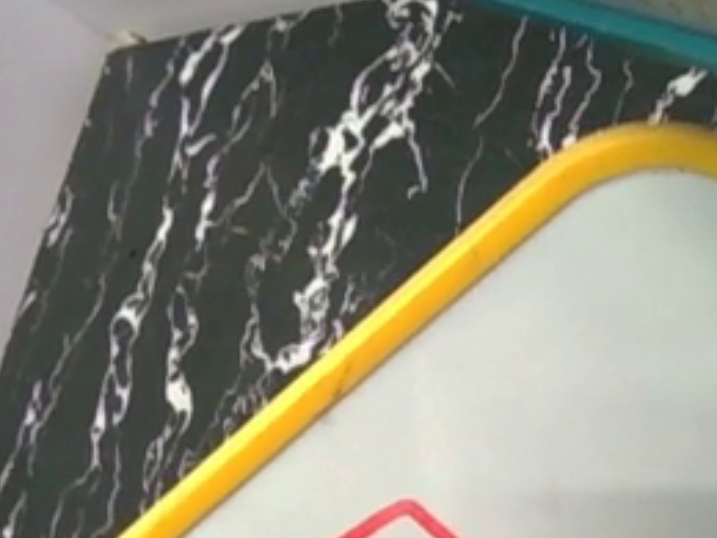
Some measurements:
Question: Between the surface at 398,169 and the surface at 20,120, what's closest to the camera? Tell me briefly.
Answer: The nearer one is the surface at 398,169.

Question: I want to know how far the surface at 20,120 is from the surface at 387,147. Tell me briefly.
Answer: I get 31.3 centimetres.

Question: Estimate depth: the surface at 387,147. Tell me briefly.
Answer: Approximately 61.3 centimetres.

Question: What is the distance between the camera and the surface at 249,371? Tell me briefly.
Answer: I'd say 61.1 centimetres.

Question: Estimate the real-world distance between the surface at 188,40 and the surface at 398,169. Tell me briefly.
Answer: Roughly 23.0 centimetres.

